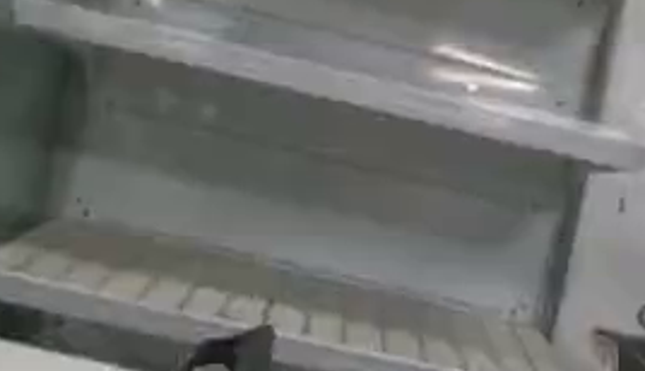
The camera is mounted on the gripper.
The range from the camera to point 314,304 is 128 cm.
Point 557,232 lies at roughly 143 cm from the camera.
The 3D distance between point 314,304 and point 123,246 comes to 33 cm.
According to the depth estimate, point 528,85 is 145 cm from the camera.
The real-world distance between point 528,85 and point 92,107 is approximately 79 cm.
